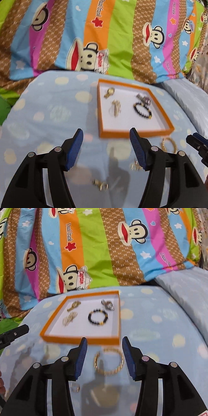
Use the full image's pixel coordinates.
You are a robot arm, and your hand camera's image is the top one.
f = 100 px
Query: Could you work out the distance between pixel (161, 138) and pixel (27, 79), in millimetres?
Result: 613
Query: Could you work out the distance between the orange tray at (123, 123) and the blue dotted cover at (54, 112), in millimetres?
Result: 175
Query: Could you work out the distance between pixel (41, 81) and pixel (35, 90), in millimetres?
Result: 61
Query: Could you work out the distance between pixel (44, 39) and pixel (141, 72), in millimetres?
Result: 574
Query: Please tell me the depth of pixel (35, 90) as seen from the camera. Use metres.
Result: 0.259
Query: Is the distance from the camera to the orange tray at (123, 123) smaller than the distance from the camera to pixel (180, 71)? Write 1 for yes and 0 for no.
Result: 1
